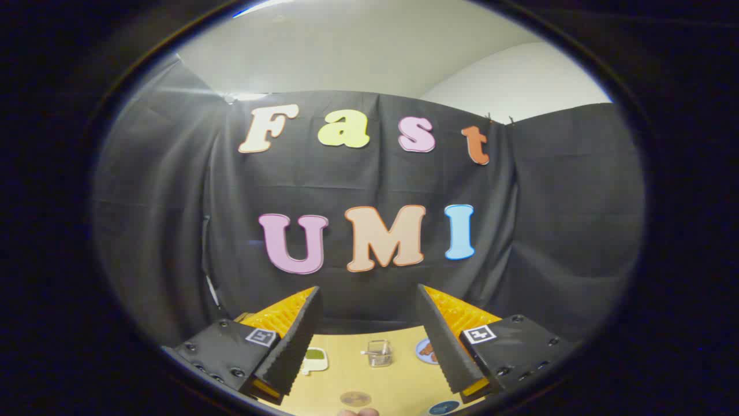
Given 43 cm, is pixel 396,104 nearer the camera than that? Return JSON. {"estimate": false}
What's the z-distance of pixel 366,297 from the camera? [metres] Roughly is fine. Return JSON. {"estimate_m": 0.78}
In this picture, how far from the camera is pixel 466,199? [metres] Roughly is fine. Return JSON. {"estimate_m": 0.93}
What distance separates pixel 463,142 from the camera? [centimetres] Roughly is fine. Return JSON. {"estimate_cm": 99}
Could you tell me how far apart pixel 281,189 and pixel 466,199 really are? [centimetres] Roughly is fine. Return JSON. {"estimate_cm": 92}
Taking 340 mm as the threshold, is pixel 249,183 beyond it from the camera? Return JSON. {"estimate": true}
